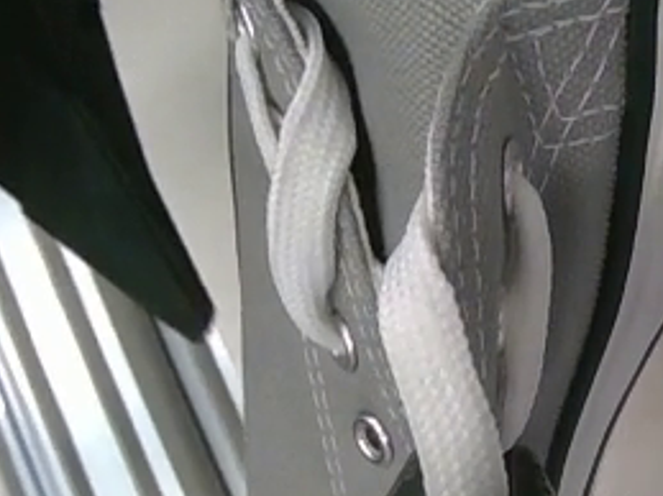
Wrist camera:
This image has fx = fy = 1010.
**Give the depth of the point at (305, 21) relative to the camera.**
About 14.3 cm from the camera.

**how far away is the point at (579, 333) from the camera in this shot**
Its depth is about 14.2 cm.

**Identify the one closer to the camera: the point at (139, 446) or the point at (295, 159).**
The point at (295, 159), it seems.

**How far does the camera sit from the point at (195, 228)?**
That's 38.3 cm.

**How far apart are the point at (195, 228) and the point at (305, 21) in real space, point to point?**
Straight line: 24.5 cm.

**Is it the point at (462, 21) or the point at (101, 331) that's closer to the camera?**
The point at (462, 21) is closer to the camera.

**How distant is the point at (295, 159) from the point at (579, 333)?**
About 4.7 cm, straight-line.

